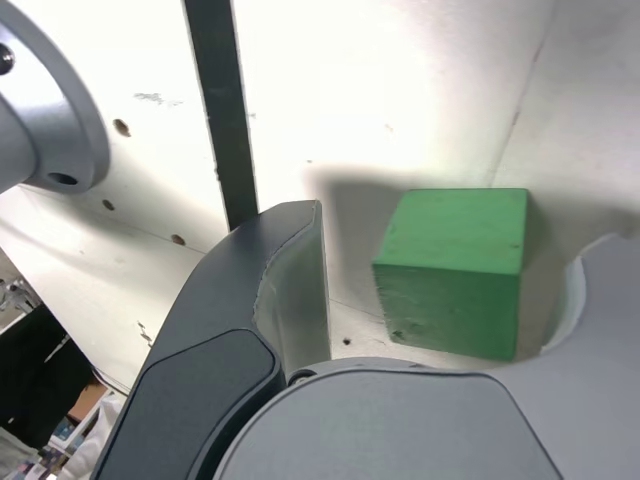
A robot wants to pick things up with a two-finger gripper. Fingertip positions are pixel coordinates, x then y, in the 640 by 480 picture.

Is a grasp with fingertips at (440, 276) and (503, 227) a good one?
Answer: No

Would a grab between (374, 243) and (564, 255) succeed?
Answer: Yes

